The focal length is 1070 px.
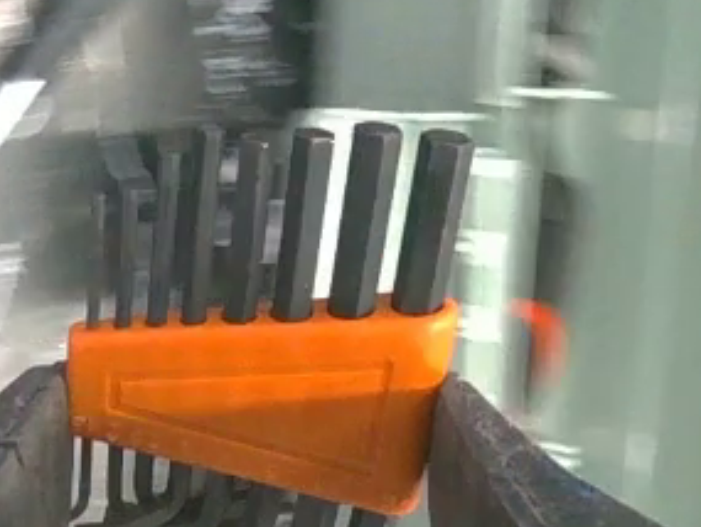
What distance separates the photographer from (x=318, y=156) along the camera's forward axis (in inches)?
5.28

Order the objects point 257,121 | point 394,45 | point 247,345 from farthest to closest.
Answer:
1. point 257,121
2. point 394,45
3. point 247,345

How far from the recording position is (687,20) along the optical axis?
46.8 centimetres

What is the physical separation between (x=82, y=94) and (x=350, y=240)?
20.4cm

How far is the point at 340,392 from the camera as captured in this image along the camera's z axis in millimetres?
138

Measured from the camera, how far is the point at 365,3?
0.339m

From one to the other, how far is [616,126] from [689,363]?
0.357 ft

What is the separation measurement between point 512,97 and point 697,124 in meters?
0.221

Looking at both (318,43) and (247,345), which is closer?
(247,345)

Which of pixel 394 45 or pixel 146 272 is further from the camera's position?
pixel 394 45

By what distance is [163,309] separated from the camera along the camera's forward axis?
5.29 inches

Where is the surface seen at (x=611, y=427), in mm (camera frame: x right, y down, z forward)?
(117, 74, 491)

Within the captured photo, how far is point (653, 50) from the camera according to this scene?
46.7 cm

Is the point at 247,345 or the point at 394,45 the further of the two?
the point at 394,45

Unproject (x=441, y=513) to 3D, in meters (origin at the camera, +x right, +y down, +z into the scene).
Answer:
(0.011, 0.031, 0.131)

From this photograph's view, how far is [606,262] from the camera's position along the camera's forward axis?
0.480 m

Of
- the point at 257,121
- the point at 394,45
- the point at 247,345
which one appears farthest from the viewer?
the point at 257,121

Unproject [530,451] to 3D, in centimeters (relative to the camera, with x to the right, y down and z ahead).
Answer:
(1.8, 2.0, 11.2)

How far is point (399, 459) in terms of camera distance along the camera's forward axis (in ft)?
0.461

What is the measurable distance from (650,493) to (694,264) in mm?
106

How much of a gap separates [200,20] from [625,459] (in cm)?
28.5

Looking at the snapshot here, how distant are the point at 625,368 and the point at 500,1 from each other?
25.5 cm

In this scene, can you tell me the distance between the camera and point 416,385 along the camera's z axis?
0.138m
